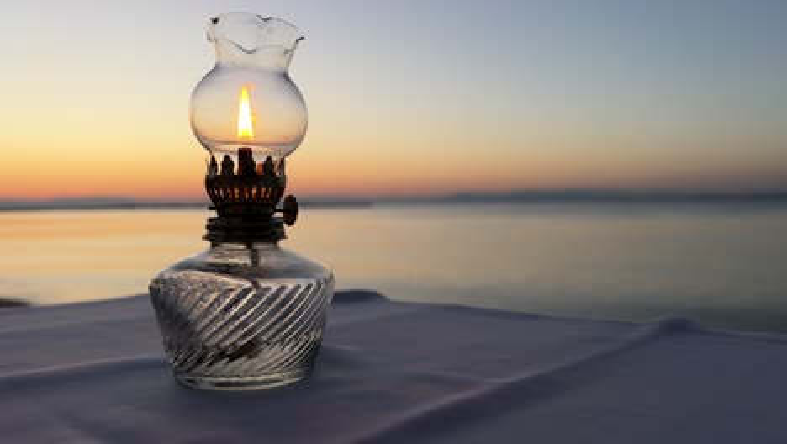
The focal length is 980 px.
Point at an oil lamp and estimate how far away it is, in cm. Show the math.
Pixel: (244, 256)
Edges: (237, 387), (251, 14)
Apparent size = √((251 − 237)² + (387 − 14)²) = 373 px
True size ≈ 18.7 cm
Distance from the camera = focal length × true size ÷ apparent size = 980 × 18.7 ÷ 373 = 49.1 cm
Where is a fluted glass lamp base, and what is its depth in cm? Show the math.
Pixel: (242, 317)
Edges: (158, 323), (330, 305)
Apparent size = √((330 − 158)² + (323 − 305)²) = 173 px
True size ≈ 8.4 cm
Distance from the camera = focal length × true size ÷ apparent size = 980 × 8.4 ÷ 173 = 47.6 cm
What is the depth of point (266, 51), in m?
0.526
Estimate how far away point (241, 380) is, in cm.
47.3
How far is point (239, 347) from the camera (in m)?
0.475
